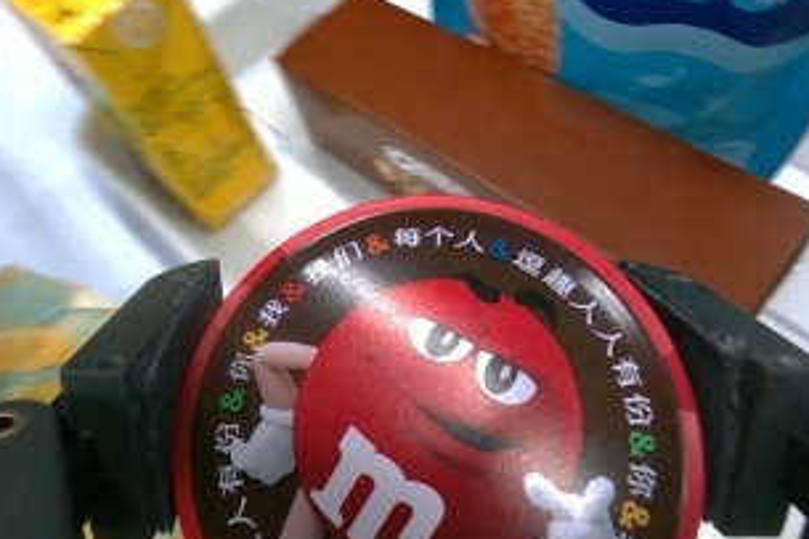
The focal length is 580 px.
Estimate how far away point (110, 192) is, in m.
0.28
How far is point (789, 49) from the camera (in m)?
0.16
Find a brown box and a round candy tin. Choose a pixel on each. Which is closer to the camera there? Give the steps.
Brown box: at (449, 120), depth ≈ 19.4 cm
Round candy tin: at (441, 434), depth ≈ 6.9 cm
Comparison: 6.9 < 19.4
Closer to the camera: round candy tin
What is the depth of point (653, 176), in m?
0.17
